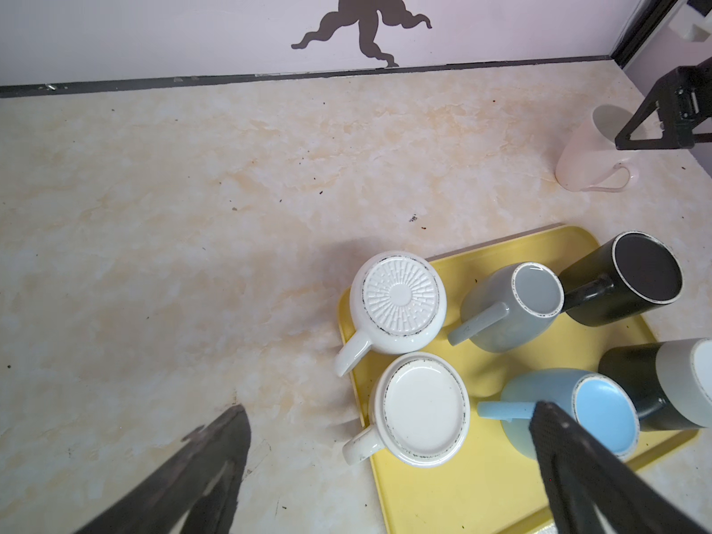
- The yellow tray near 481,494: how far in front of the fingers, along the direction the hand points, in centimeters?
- The yellow tray near 481,494 is 10.2 centimeters ahead.
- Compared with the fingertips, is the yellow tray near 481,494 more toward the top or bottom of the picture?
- The yellow tray near 481,494 is closer to the bottom edge than the fingertips.
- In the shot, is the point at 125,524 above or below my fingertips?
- The point at 125,524 appears below the fingertips in the shot.
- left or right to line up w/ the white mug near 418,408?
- Hmm, right.
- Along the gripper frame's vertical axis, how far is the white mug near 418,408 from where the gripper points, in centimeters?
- In the tool frame, the vertical correction needed to align with the white mug near 418,408 is 13.0 centimeters down.
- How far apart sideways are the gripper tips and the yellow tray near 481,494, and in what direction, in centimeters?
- 9.2 centimeters to the right to line up with the yellow tray near 481,494.
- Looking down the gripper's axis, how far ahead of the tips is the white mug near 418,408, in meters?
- 0.105 meters.
